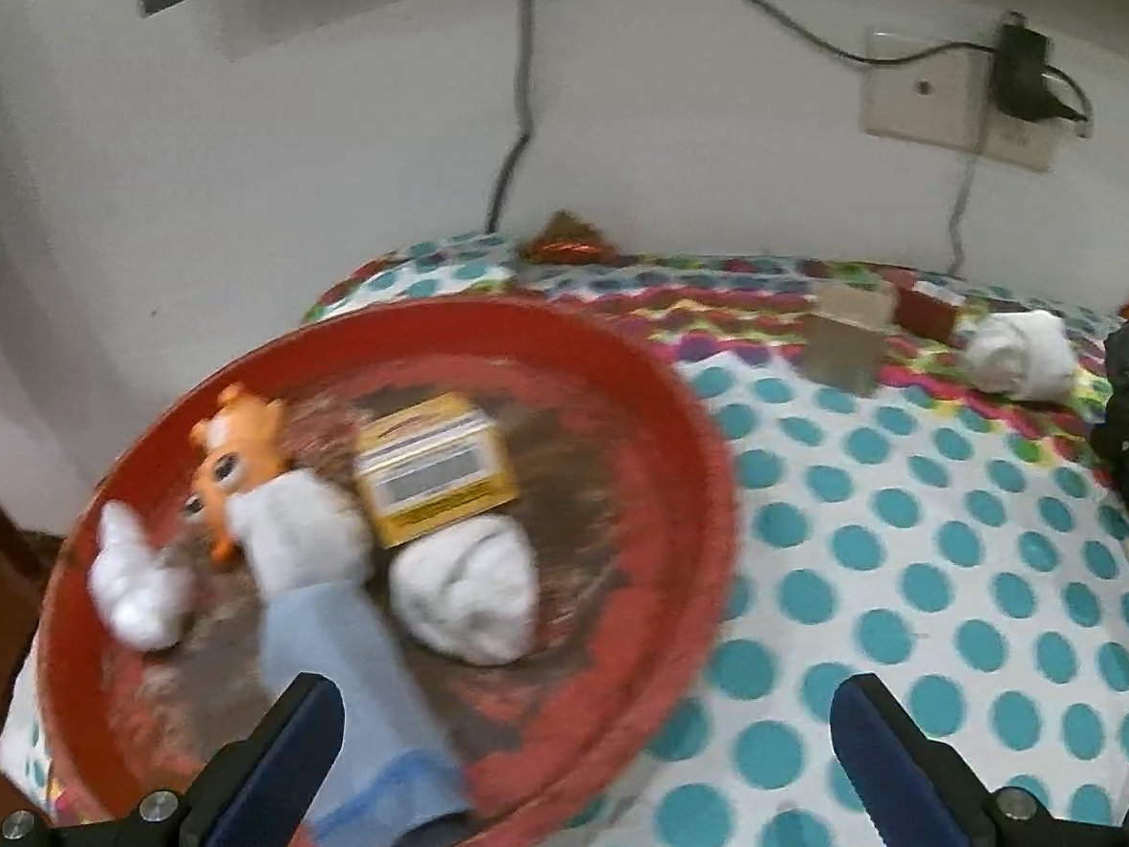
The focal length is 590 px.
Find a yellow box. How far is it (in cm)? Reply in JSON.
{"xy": [433, 462], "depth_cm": 20.3}
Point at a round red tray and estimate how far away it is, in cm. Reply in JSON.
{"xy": [624, 475], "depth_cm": 27.0}
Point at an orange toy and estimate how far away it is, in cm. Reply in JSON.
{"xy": [242, 449], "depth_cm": 24.2}
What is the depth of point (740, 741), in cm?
18.2
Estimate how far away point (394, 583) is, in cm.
20.7
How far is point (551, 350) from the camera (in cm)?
32.4
